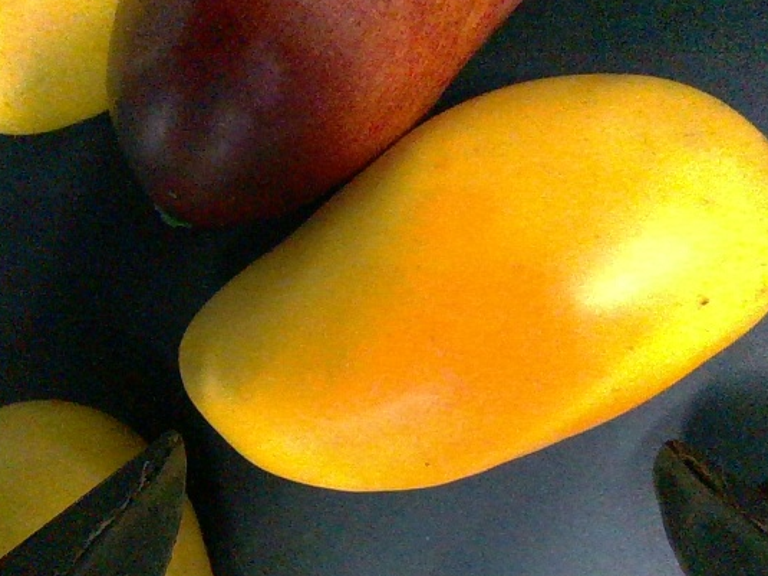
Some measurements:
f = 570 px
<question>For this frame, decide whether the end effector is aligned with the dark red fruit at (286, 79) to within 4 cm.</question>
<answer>No</answer>
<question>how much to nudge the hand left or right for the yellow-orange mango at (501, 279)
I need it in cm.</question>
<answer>1.2 cm to the right</answer>
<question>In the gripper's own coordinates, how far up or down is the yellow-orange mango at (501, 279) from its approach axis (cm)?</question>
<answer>3.3 cm up</answer>
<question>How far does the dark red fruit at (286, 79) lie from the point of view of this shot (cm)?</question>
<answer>Approximately 8.6 cm</answer>
